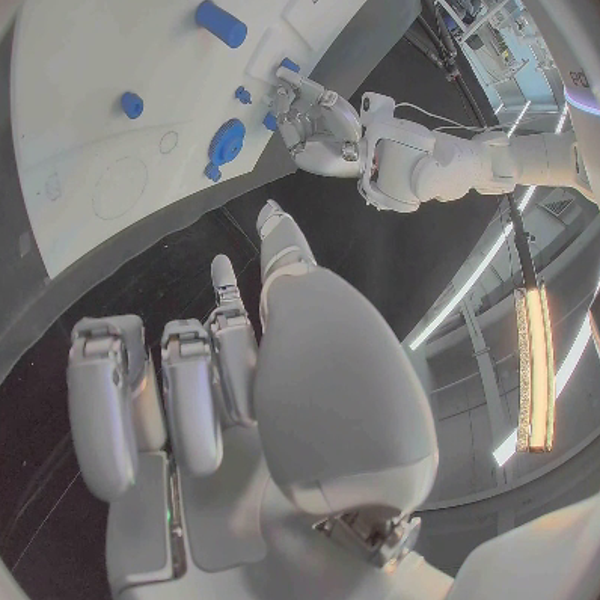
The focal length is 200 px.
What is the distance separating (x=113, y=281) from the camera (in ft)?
1.71

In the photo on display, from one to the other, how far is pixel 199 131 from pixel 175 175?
5.3cm

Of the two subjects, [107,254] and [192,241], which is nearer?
[107,254]

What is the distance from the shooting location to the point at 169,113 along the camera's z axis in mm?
121

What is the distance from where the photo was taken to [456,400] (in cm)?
215.6

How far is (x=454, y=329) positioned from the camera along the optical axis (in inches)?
88.40

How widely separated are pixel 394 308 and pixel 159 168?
4.172ft

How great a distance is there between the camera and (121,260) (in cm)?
21.1

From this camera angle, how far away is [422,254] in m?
1.05

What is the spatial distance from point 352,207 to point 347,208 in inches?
0.95

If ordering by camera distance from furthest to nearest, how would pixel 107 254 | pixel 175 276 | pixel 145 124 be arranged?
pixel 175 276
pixel 107 254
pixel 145 124

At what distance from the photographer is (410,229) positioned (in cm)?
99.9

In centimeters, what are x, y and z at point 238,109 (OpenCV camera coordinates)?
(-7.6, -20.2, 21.4)

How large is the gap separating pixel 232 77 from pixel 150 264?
70.1cm

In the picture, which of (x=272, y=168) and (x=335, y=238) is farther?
(x=335, y=238)

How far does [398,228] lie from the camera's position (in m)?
1.00

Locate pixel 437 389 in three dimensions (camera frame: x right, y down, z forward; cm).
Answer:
(177.9, 90.7, 218.8)

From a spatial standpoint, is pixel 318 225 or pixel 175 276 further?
pixel 318 225

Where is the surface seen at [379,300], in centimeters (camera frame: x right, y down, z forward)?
(47.6, 0.4, 117.7)

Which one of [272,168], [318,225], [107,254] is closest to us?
[107,254]

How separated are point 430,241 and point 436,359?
71.78 inches

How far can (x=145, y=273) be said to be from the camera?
2.030 feet

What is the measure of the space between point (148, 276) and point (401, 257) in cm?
122.8
